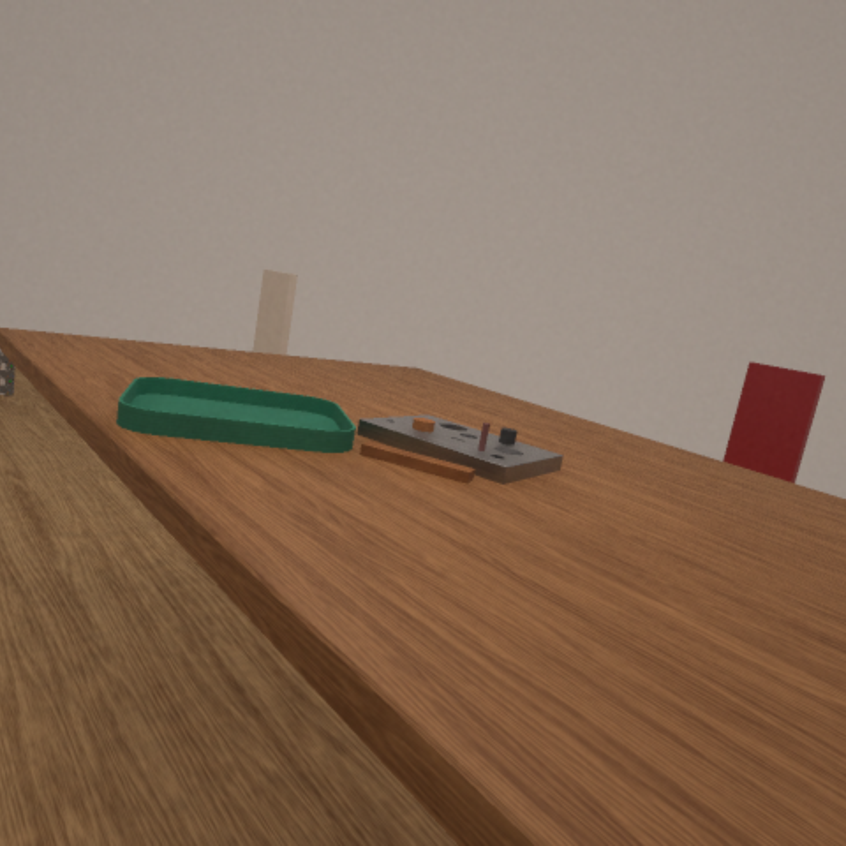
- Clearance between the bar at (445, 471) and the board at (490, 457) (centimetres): 2.0 cm
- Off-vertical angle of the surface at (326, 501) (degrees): 90°
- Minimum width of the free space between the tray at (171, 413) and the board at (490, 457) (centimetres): 1.7 cm
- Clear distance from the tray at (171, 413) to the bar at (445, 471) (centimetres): 1.3 cm
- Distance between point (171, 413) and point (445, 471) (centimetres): 26.4 cm
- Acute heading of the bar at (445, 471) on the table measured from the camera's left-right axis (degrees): 21°
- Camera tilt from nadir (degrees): 80°
